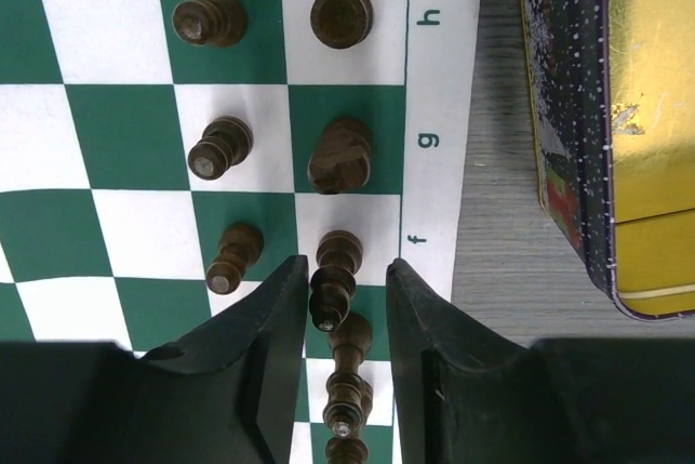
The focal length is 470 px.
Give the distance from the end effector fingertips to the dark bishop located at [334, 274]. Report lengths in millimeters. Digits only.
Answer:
6
